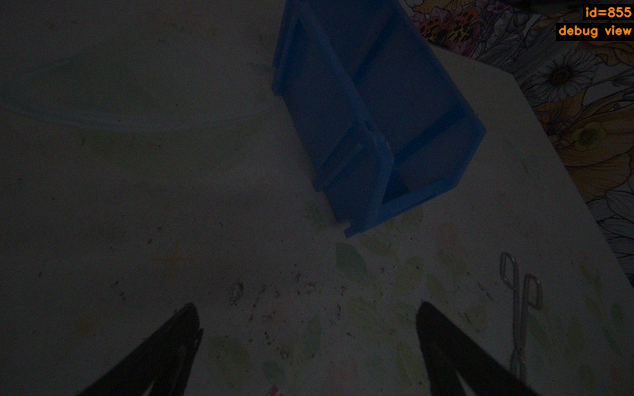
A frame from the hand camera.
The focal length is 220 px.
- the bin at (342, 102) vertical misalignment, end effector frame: up 7 cm
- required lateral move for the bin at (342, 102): right
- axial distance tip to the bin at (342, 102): 13 cm
